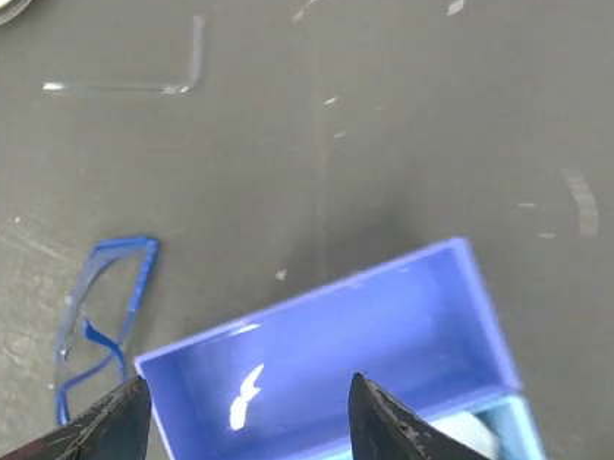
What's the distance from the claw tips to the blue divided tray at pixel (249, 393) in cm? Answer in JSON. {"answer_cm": 20.2}
